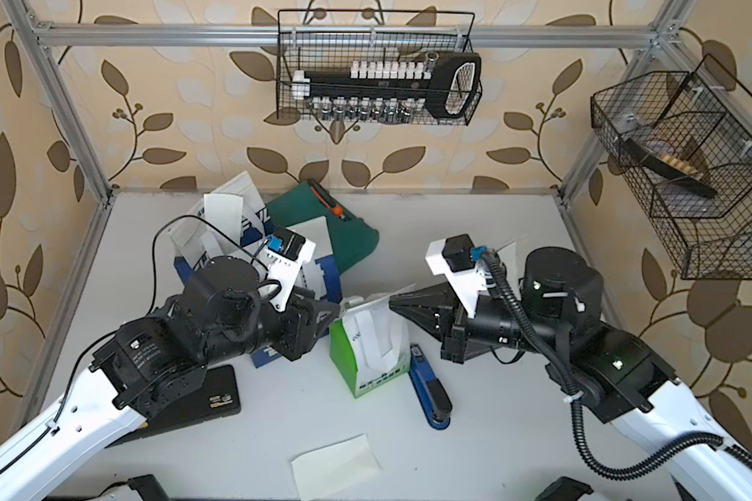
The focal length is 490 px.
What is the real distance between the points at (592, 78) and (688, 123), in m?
0.23
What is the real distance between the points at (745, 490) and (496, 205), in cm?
86.7
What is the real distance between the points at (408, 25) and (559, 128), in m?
0.45
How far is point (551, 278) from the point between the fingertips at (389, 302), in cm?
20.3
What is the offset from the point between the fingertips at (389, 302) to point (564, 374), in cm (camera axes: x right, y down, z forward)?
15.1, 5.4, -13.9
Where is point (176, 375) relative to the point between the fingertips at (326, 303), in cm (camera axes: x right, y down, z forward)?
-14.8, 4.2, -19.8
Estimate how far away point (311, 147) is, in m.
1.16
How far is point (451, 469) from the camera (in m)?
0.83
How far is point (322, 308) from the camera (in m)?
0.58
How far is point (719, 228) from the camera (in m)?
0.76
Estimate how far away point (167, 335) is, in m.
0.48
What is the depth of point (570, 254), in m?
0.50
